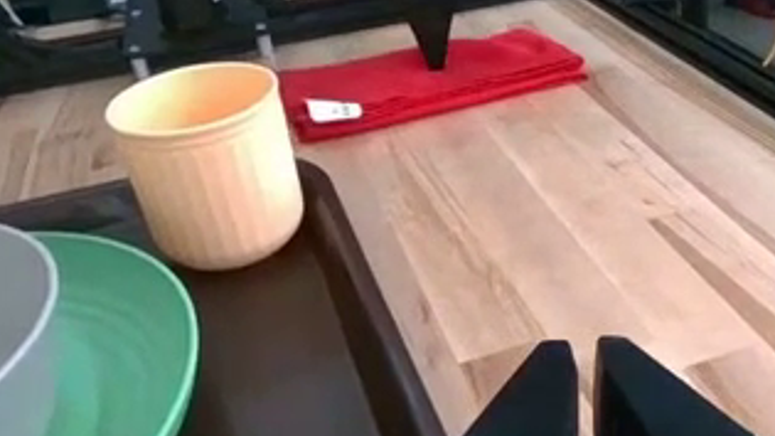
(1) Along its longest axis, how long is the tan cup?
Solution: Roughly 11.3 cm.
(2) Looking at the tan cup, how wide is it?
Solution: I'd put it at 7.9 cm.
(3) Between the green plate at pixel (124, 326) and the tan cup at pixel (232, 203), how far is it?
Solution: They're about 7.8 cm apart.
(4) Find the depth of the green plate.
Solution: About 36.8 cm from the camera.
